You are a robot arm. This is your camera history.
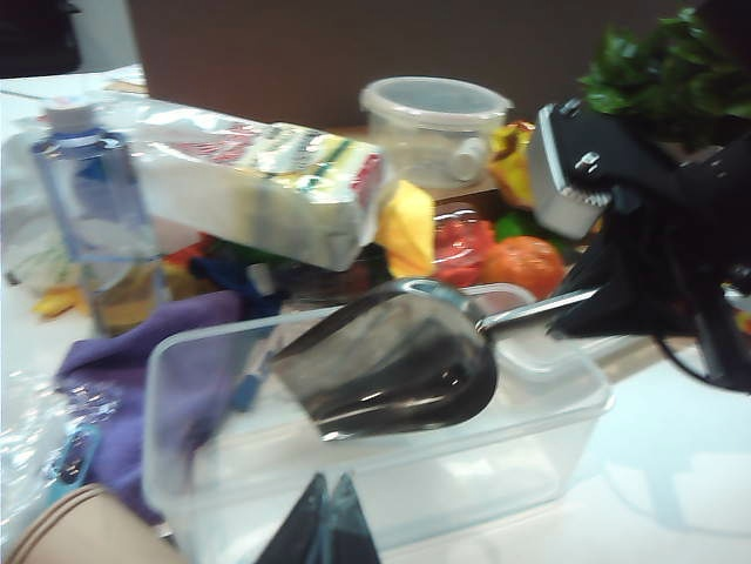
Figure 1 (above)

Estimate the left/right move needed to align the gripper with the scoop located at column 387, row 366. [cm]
0.9 centimetres right
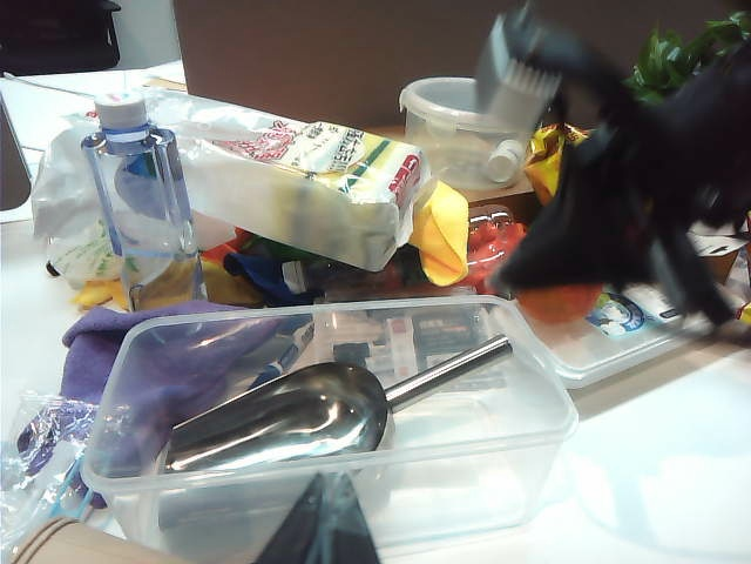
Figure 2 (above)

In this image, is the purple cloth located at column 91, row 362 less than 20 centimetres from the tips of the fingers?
no
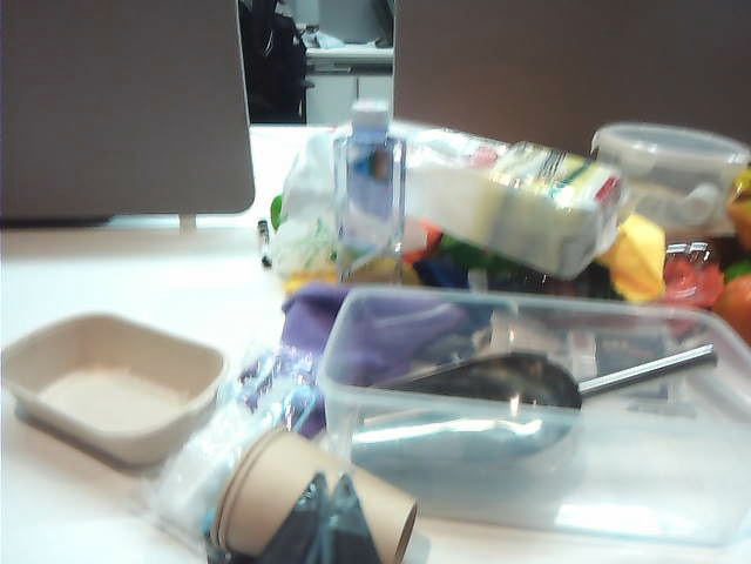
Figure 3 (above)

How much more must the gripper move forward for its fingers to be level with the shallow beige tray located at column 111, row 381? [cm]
30.3 centimetres
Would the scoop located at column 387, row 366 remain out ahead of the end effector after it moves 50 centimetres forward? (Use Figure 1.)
no
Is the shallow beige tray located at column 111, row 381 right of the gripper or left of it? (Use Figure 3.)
left
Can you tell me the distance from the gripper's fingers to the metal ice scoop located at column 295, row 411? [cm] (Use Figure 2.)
31.2 centimetres
